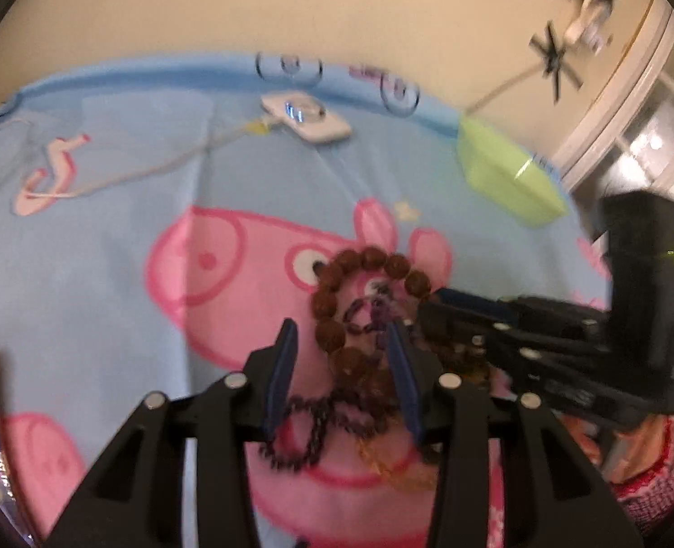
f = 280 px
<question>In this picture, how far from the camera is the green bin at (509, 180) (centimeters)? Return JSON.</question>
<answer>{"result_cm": 25.0}</answer>
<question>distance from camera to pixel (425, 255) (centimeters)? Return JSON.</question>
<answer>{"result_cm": 20.5}</answer>
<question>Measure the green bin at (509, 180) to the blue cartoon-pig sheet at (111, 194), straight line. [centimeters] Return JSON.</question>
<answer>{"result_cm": 36.7}</answer>
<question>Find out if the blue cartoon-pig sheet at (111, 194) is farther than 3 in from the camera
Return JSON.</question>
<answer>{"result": true}</answer>
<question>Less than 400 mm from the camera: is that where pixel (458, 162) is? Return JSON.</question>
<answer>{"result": true}</answer>
